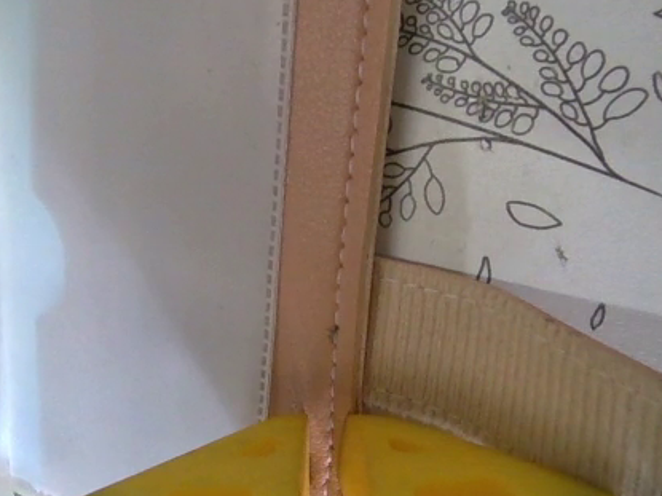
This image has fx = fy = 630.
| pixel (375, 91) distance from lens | 3.1 in |
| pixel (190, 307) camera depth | 3.8 in |
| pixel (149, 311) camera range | 3.9 in |
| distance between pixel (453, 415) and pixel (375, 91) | 1.8 in |
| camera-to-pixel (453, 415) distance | 3.4 in |
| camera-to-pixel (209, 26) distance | 3.3 in |
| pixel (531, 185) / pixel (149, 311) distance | 2.4 in |
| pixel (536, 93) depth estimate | 2.9 in |
